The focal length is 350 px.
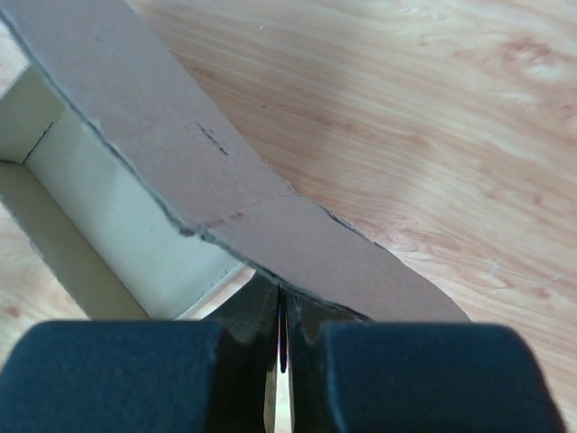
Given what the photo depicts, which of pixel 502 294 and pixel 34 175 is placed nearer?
pixel 502 294

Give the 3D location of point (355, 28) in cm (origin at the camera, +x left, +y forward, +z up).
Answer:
(-6.4, 31.8, 17.0)

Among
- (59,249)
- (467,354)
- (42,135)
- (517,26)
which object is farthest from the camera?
(42,135)

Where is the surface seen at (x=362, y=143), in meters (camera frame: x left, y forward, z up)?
(-0.071, 0.325, 0.065)

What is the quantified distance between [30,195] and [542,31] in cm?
50.2

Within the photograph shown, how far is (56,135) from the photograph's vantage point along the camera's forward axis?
367mm

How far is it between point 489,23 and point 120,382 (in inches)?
14.74

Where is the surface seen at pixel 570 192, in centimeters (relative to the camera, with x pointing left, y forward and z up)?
(-24.5, 29.9, 1.9)

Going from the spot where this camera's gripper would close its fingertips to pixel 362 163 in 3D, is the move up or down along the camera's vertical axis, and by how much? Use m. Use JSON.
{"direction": "up", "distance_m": 0.067}

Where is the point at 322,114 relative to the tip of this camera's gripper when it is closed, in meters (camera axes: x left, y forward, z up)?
(-0.040, 0.180, 0.114)

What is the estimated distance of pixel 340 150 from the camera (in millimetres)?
329

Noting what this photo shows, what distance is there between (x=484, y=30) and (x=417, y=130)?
100mm

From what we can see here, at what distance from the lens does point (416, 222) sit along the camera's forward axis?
0.32 meters

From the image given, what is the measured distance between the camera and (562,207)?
0.30 meters

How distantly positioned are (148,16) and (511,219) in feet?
1.30

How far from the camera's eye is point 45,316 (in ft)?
1.31

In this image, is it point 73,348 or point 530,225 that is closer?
point 73,348

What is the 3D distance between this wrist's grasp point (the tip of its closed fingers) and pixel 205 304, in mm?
232

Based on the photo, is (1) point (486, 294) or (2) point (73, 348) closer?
(2) point (73, 348)

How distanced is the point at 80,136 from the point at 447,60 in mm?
365

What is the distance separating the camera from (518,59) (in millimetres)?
298

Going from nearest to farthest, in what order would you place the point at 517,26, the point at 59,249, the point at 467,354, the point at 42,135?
the point at 467,354, the point at 517,26, the point at 59,249, the point at 42,135

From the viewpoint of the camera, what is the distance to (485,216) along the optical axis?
0.31 m

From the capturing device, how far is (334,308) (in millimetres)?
90

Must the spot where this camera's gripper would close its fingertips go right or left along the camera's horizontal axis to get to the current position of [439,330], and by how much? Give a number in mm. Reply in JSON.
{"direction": "right", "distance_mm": 21}

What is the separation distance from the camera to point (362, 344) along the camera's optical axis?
33 mm

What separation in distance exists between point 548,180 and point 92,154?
1.427 ft
